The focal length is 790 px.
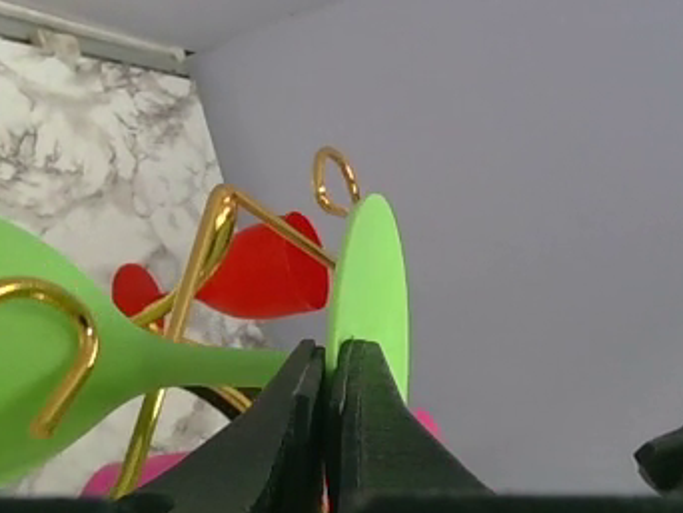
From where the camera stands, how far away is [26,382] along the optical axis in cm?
17.3

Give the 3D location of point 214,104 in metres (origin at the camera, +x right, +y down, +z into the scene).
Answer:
(-0.155, -0.186, 0.966)

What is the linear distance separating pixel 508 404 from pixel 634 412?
13.9cm

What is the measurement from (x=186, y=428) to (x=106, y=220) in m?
0.200

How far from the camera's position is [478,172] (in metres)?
0.878

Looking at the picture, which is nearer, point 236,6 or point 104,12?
point 104,12

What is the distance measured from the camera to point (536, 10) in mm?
839

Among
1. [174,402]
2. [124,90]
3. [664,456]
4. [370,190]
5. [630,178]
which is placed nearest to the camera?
[664,456]

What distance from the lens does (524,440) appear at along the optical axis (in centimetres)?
89.5

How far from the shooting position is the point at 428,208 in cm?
90.1

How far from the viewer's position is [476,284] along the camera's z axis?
35.15 inches

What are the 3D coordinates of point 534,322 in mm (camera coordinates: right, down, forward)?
(218, 74, 876)

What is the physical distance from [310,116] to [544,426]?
0.451 meters

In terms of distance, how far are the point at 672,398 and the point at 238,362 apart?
77.8cm

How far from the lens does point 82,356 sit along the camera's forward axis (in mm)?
176

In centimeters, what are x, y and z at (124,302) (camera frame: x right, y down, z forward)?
(-18.3, 3.9, 67.0)

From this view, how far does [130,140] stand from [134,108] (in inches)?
1.57

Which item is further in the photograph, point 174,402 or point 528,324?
point 528,324

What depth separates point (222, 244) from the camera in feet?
0.810

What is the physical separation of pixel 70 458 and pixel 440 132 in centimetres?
52.7

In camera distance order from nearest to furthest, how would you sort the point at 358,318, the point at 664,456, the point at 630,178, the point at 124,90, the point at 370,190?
the point at 358,318 < the point at 664,456 < the point at 124,90 < the point at 630,178 < the point at 370,190

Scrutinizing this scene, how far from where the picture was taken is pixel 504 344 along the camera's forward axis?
890mm
